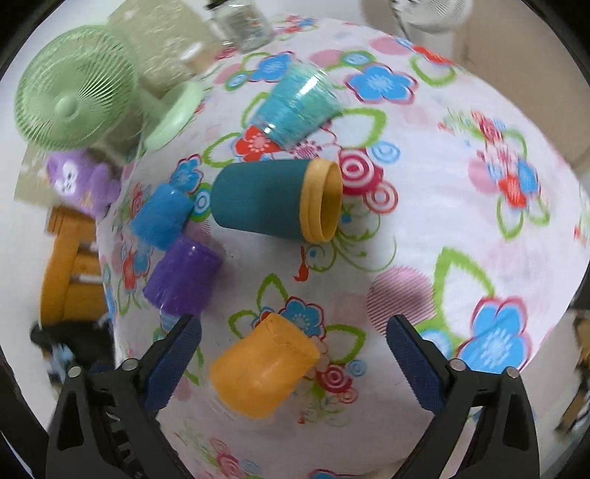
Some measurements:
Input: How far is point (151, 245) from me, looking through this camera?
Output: 0.299 meters
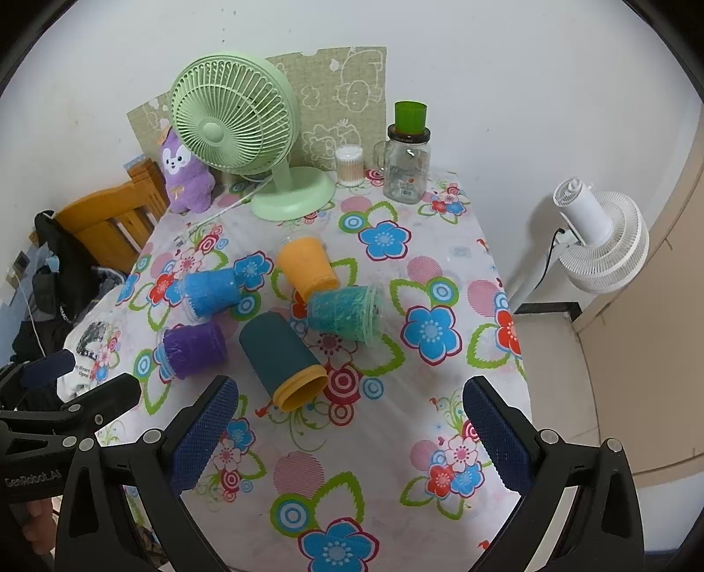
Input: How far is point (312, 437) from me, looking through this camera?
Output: 0.278 meters
